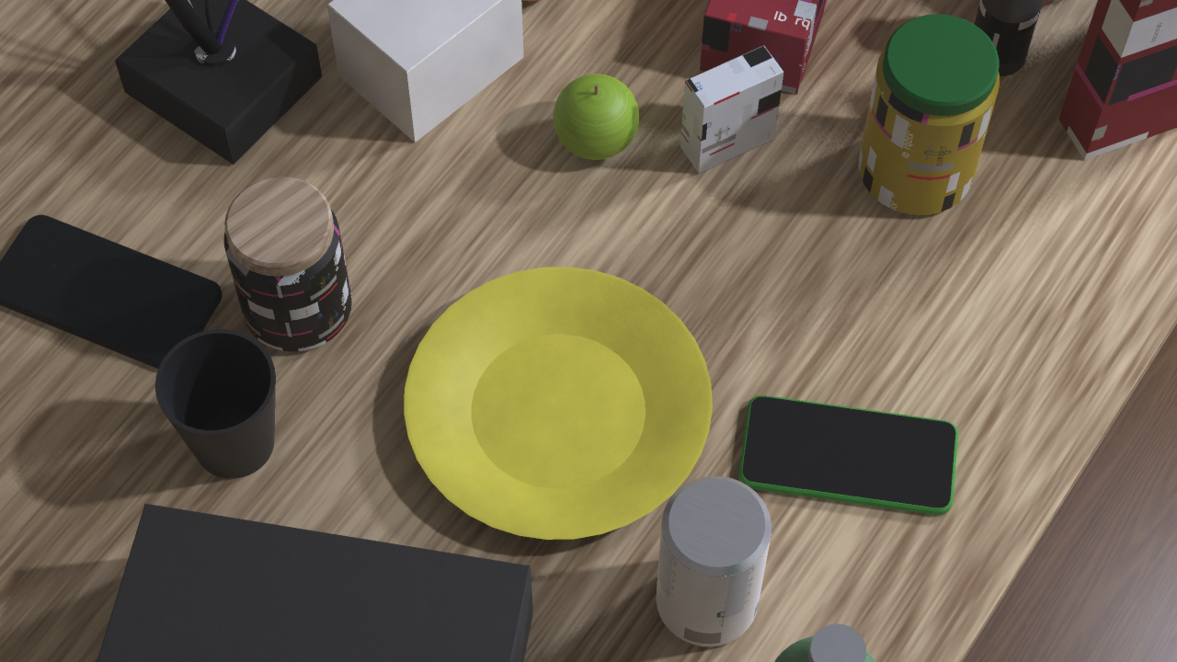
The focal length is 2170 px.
Prompt: Report the depth value at the can @ (712, 560). Measure in feet.
Response: 4.2

Prompt: Depth estimate for the cup @ (221, 398), please. Measure in feet.
Response: 4.8

Prompt: distance camera the jar @ (929, 114)
Measure in feet.
Response: 4.8

Prompt: Which is closest to the camera between the spot at pixel (150, 552) and the spot at pixel (470, 41)?
Response: spot at pixel (150, 552)

